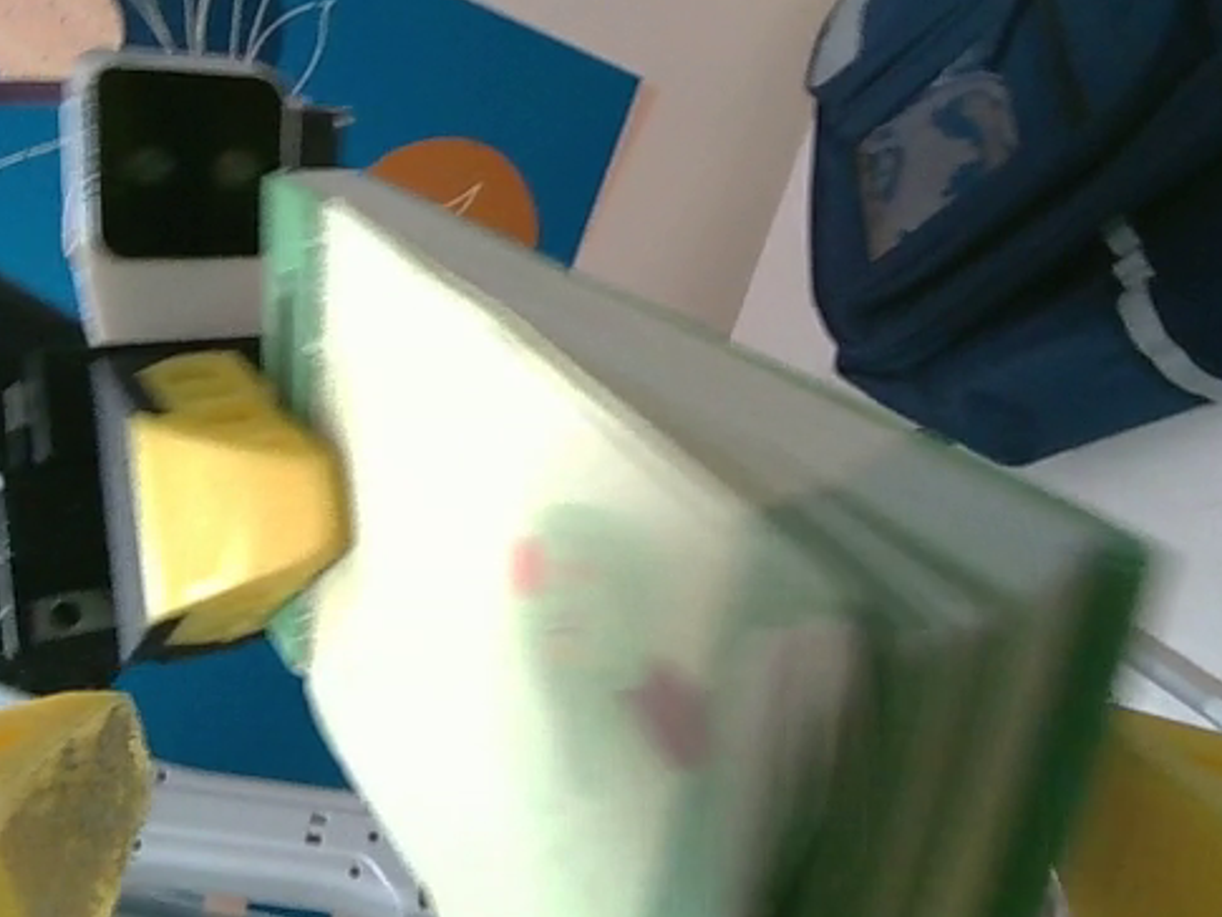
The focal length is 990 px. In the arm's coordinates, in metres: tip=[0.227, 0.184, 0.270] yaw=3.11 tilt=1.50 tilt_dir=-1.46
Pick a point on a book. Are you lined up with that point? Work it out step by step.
Book: at (611, 643)
Where the gripper would land if lowered vertically: (593, 742)
Gap right in the image ≈ 0.010 m
Gap up in the image ≈ 0.002 m
Image right, in the arm's axes = (cos(yaw), sin(yaw)) = (cos(3.11), sin(3.11)) = (-1.000, 0.032)
Image up, in the arm's axes = (-sin(yaw), cos(yaw)) = (-0.032, -1.000)
Move = gap right × image right + gap up × image up = 0.010 × (-1.000, 0.032) + 0.002 × (-0.032, -1.000) = (-0.010, -0.002) m
Target = tip + move = (0.227, 0.184) + (-0.010, -0.002) = (0.217, 0.182) m
Distance to move = √((-0.010)² + (-0.002)²) = 0.010 m
Lined up (within 0.02 m)? 0.010 < 0.02, so yes
